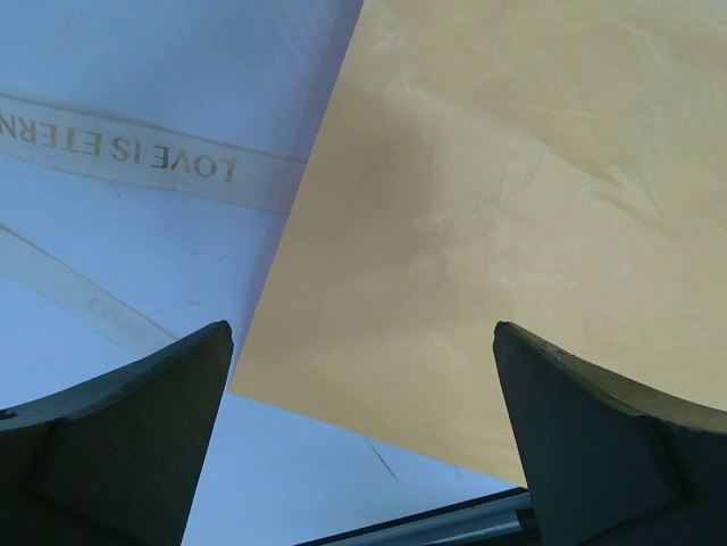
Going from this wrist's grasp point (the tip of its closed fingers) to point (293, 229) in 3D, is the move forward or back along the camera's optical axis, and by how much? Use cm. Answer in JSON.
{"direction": "forward", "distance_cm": 5.3}

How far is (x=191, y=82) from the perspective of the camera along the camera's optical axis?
0.171m

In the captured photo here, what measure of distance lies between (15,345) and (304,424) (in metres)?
0.168

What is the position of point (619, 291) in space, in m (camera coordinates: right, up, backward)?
(0.122, -0.006, -0.213)

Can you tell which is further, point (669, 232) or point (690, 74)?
point (669, 232)

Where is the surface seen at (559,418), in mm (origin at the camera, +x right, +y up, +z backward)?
(43, -31, -98)

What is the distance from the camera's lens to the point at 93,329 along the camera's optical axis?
0.779 feet

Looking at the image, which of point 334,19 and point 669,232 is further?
point 669,232

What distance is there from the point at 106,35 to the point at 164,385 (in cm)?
14.0

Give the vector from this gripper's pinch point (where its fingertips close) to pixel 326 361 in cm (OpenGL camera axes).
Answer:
(-2.0, -2.7, -9.4)

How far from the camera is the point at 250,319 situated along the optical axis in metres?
0.230

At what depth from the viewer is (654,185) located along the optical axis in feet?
0.607

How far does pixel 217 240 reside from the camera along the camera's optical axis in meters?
0.207

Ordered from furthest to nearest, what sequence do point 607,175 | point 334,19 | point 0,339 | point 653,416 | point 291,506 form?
point 291,506 → point 0,339 → point 607,175 → point 334,19 → point 653,416

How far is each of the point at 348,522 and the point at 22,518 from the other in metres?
0.302

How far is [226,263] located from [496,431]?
0.606ft

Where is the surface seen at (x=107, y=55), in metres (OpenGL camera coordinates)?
(-0.098, 0.085, -0.167)

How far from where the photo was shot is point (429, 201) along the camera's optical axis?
0.193m

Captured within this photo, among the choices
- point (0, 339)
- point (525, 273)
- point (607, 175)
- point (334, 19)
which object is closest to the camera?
point (334, 19)

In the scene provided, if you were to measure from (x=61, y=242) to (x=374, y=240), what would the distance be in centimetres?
14.9

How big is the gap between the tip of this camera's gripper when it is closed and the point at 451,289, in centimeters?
8.0

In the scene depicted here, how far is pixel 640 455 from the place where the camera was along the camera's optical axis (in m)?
0.070

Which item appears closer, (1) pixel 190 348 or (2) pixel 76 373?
(1) pixel 190 348

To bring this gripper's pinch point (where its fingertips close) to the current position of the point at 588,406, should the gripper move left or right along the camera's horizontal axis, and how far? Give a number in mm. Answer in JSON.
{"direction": "right", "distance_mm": 45}

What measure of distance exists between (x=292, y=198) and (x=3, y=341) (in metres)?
0.189

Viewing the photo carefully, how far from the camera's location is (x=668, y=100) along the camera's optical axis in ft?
0.549

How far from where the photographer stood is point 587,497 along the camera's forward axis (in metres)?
0.086
